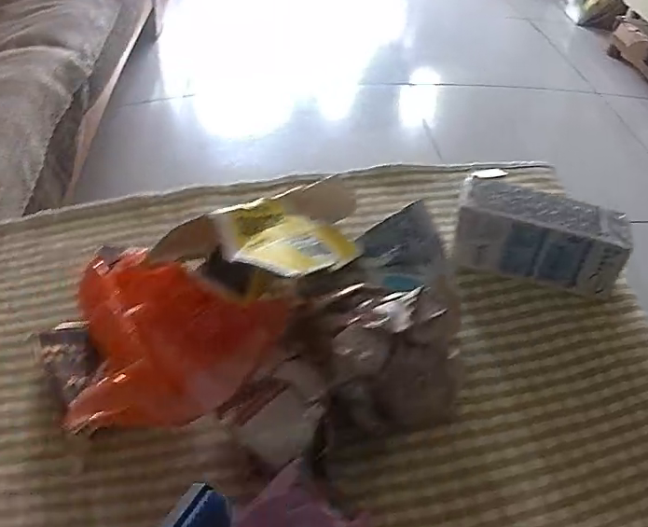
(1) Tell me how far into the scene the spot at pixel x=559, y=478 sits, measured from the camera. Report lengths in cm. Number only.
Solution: 26
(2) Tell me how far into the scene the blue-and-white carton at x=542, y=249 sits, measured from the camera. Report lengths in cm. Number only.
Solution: 33
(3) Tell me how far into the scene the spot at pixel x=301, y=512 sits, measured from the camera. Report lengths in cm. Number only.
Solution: 22
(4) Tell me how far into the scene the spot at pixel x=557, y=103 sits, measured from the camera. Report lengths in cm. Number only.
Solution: 148
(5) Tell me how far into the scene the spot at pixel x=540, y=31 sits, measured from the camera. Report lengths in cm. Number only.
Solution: 188
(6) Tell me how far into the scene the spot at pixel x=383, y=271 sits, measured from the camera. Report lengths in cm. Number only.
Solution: 33
